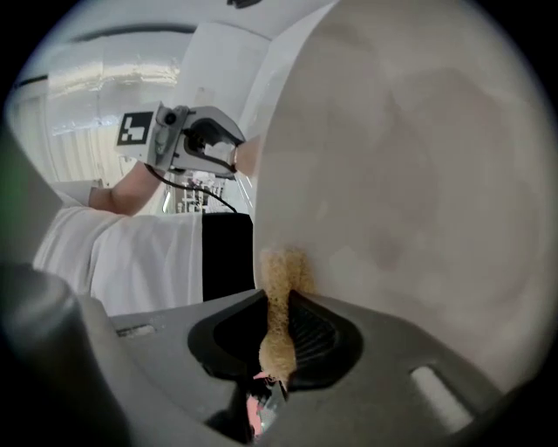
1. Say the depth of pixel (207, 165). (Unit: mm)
161 millimetres
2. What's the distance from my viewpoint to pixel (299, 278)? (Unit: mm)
109 millimetres
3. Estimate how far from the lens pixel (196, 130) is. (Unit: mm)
149 millimetres
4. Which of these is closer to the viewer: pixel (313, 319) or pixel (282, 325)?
Pixel (313, 319)
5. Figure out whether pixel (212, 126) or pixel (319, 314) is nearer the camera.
Pixel (319, 314)
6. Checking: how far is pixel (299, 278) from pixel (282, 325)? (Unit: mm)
42 millimetres
